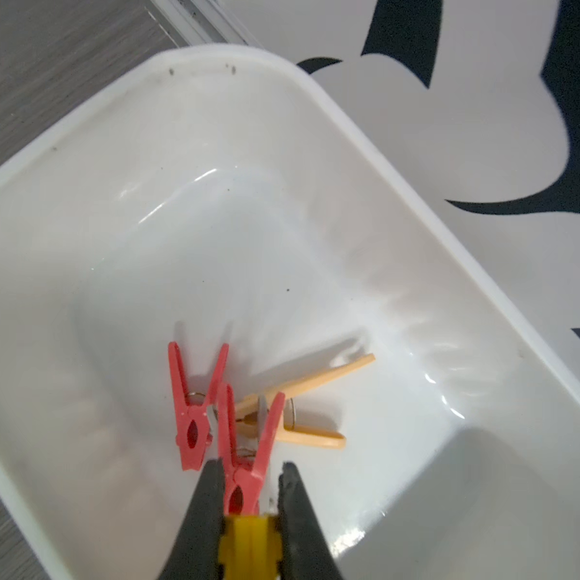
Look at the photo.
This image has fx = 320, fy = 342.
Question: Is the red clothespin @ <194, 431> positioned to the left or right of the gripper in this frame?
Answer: Hmm, left.

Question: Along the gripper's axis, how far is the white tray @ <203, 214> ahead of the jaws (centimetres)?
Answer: The white tray @ <203, 214> is 10.8 centimetres ahead.

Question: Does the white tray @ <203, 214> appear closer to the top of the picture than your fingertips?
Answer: Yes.

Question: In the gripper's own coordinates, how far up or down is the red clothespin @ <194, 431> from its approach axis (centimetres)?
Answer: Go 3.7 centimetres down.

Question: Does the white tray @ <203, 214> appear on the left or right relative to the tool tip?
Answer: The white tray @ <203, 214>? left.

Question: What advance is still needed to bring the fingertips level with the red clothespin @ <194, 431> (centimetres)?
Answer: 4.9 centimetres from the fingertips.

